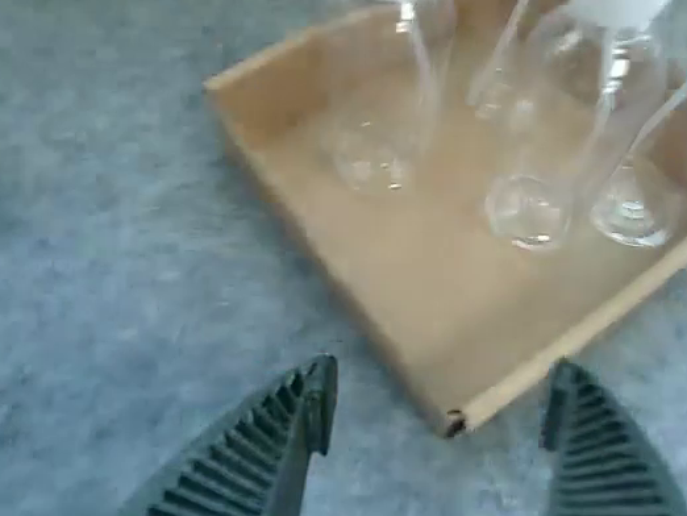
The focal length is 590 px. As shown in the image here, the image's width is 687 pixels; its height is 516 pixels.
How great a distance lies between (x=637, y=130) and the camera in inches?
6.98

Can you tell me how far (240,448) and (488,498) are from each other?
12.5 centimetres

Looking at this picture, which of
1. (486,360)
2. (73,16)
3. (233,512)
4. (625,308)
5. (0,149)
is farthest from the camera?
(73,16)

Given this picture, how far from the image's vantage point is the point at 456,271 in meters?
0.23

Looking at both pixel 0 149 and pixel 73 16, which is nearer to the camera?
pixel 0 149

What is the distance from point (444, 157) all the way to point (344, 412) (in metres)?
0.11

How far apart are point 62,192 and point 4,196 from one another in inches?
0.91

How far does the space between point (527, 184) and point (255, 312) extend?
0.12 metres

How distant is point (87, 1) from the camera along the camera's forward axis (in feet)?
0.98

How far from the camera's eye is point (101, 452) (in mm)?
207

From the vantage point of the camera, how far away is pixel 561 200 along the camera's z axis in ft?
0.76

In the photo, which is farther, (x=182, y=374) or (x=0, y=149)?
(x=0, y=149)

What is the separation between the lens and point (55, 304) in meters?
0.23

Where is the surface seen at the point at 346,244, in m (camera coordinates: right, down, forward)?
(0.001, -0.006, 0.237)

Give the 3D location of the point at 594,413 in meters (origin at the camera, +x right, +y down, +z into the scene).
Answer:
(0.044, 0.027, 0.101)

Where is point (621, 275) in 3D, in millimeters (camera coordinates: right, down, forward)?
(109, 7, 226)

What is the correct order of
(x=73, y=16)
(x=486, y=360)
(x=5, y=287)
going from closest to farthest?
(x=486, y=360) < (x=5, y=287) < (x=73, y=16)

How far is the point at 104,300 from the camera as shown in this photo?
231 mm

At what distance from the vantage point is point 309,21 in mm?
290

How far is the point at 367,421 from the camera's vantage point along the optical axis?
20.8 centimetres

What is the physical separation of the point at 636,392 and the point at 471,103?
13.8 cm

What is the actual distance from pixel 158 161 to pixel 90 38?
3.19 inches

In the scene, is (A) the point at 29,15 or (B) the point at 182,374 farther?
(A) the point at 29,15
